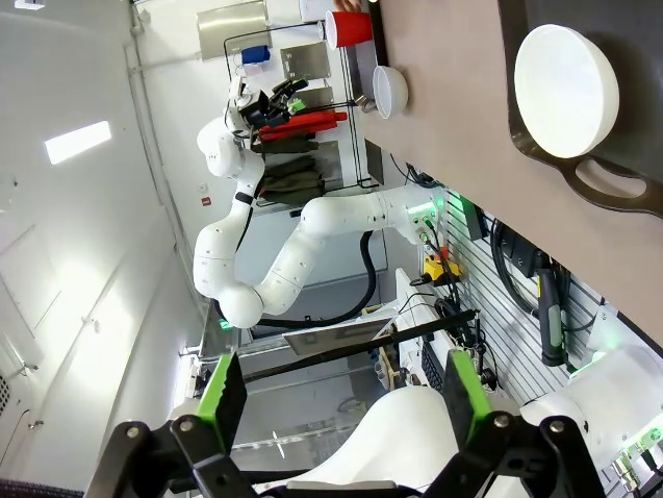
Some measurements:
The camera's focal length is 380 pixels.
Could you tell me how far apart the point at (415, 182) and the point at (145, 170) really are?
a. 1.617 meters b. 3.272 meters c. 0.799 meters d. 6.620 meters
b
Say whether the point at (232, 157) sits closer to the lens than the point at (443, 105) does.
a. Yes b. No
b
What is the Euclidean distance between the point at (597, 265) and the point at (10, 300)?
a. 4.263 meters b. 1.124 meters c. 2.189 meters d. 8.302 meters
c
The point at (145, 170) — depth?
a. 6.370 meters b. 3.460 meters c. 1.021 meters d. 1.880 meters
b
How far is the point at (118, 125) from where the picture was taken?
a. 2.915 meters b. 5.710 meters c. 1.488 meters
a
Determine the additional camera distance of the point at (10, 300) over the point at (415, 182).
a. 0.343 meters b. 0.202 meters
a
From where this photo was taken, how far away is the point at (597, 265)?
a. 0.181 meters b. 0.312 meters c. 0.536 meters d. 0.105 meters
b
